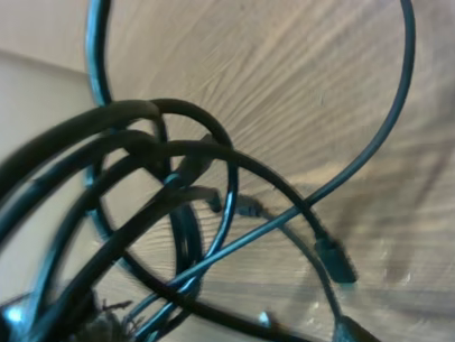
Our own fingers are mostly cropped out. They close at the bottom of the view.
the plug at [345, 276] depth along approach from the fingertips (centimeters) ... 9
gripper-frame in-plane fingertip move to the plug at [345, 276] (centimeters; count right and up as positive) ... [6, -5]
